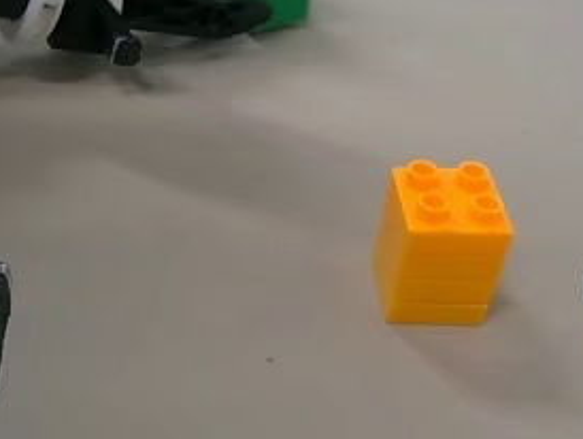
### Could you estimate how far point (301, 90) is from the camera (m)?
Roughly 0.357 m

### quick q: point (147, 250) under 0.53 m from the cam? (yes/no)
Yes

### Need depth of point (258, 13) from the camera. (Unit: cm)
Roughly 37.4 cm

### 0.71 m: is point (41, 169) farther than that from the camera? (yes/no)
No

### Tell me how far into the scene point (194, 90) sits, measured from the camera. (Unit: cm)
Roughly 34.6 cm

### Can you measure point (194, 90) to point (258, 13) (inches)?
Roughly 2.1 in

